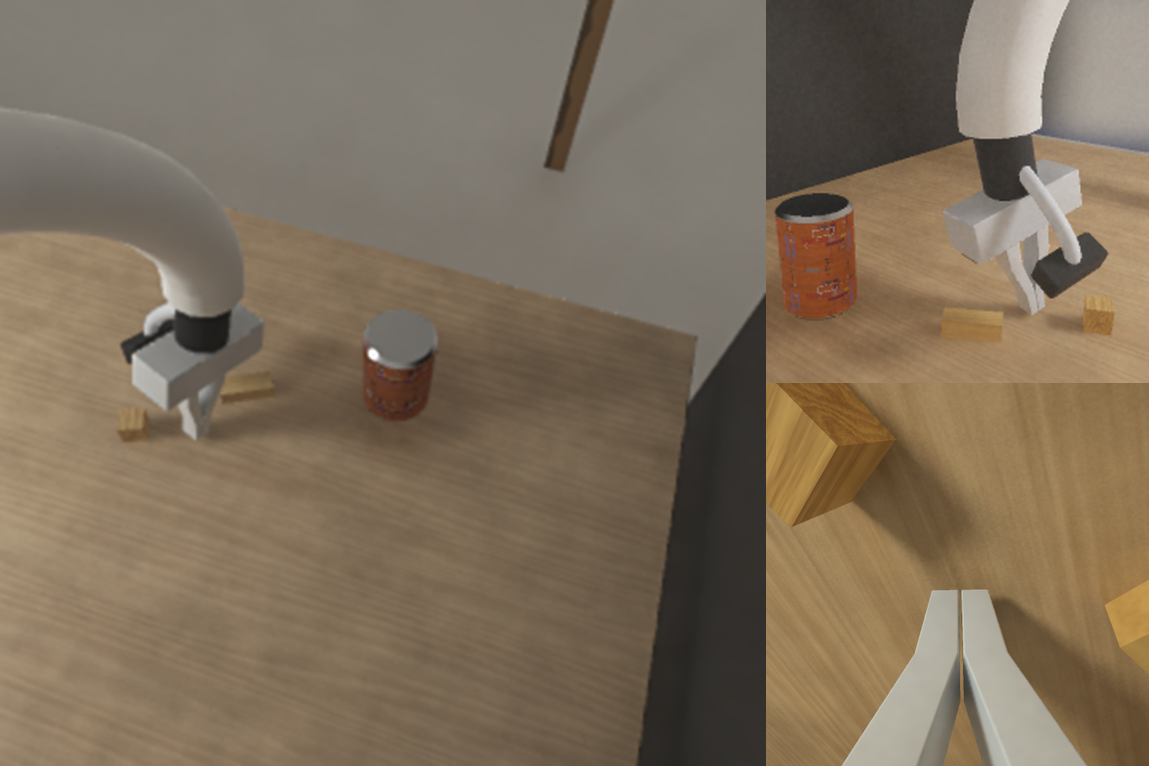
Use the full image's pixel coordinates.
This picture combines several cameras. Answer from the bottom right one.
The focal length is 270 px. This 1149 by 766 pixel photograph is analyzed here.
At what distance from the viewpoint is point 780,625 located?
0.437 feet

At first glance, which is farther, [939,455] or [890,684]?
[890,684]

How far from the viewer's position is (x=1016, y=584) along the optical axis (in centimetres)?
8.7

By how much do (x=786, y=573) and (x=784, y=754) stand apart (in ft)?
0.656

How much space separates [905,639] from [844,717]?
9.0 centimetres

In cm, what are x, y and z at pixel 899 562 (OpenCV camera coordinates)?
(-2.1, -0.4, 9.5)

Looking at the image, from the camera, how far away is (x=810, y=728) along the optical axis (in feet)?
0.599

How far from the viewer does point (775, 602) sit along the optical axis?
0.410ft

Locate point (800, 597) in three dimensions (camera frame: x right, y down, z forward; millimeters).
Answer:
(-70, 10, 118)

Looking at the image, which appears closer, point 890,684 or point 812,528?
point 812,528

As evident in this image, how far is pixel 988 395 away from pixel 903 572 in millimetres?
60

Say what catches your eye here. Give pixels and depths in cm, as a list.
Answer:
- block [809, 442]: 5.4 cm

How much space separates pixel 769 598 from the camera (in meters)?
0.125

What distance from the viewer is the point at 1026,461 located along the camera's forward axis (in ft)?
0.227

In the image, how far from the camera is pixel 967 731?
0.135 meters

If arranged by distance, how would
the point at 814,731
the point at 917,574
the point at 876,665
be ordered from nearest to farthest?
1. the point at 917,574
2. the point at 876,665
3. the point at 814,731

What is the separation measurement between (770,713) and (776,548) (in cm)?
15.0

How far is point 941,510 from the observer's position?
82mm
